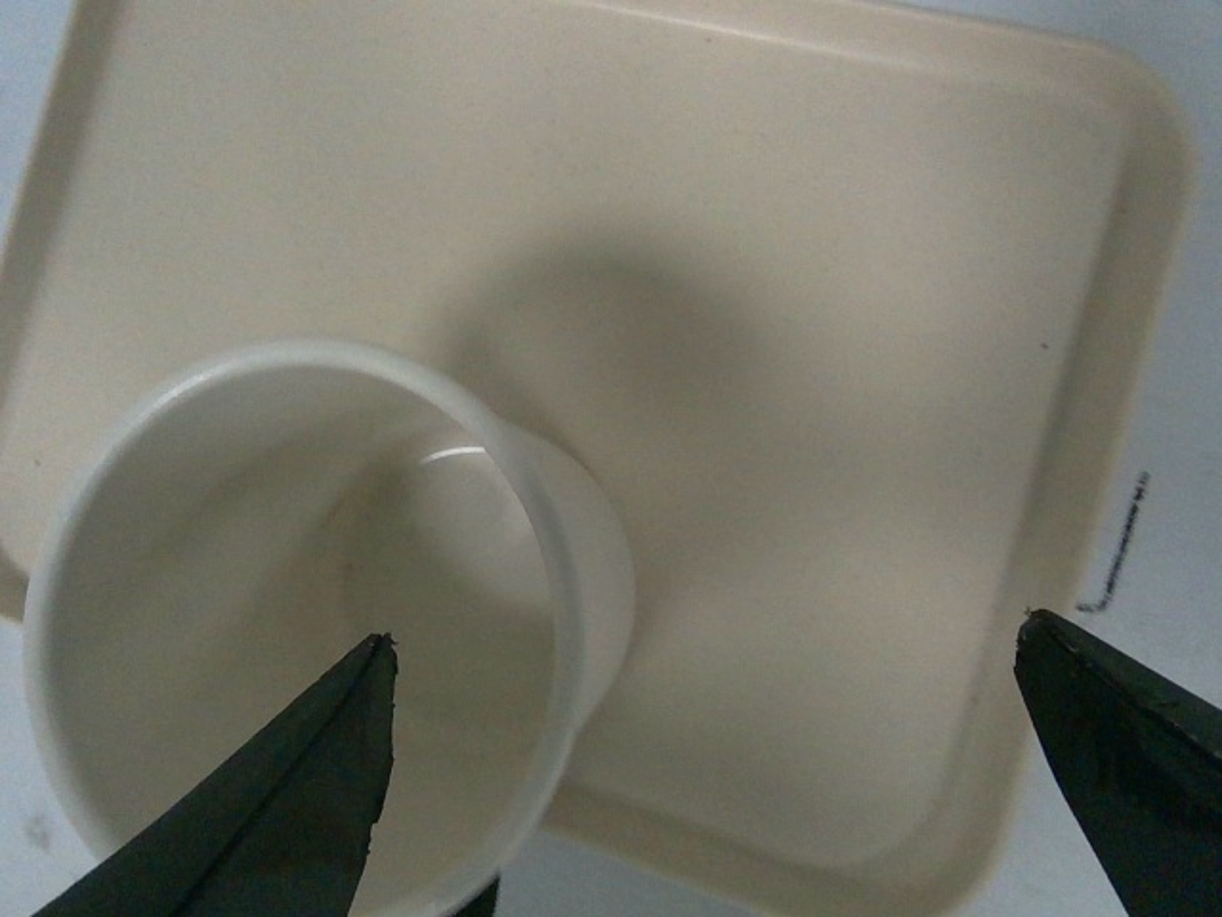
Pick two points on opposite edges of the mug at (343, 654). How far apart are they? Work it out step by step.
Physical size ≈ 8.9 cm
Edge pixels: (65, 510), (564, 768)
Size in the image = √((564 − 65)² + (768 − 510)²) = 562 px
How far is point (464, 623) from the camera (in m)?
0.198
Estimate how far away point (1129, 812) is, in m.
0.079
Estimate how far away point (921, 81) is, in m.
0.190
